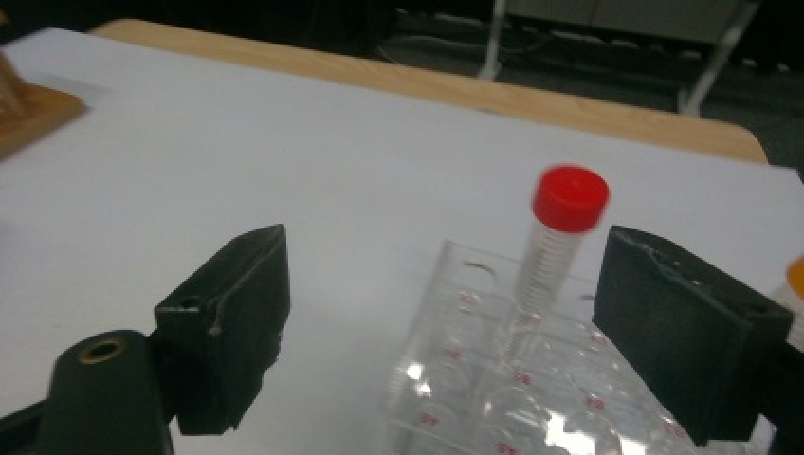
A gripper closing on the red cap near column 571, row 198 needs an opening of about 1.8 centimetres.
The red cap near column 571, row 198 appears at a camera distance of 11.7 centimetres.
